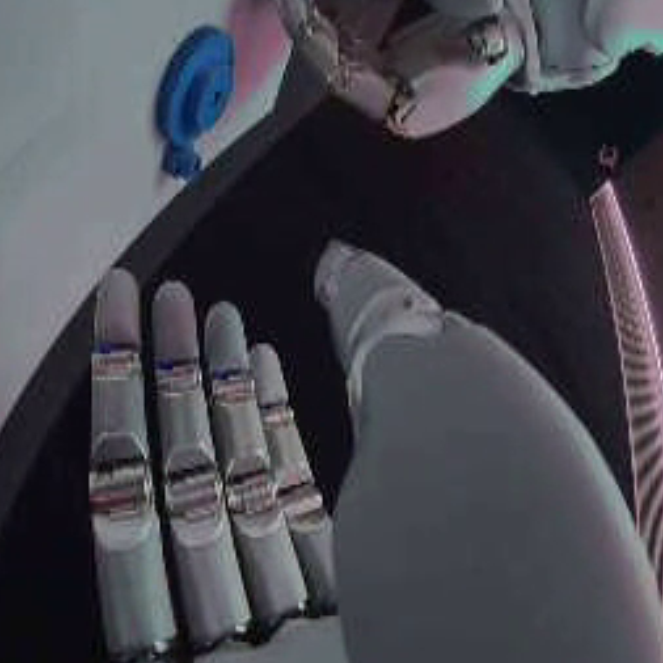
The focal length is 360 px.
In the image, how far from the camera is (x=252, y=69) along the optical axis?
0.254m

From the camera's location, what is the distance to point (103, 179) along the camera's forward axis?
16.1cm

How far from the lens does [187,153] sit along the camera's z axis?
0.691 ft

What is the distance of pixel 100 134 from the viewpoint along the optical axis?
0.143 meters

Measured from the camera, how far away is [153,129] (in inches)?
7.14

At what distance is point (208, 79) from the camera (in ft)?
0.590
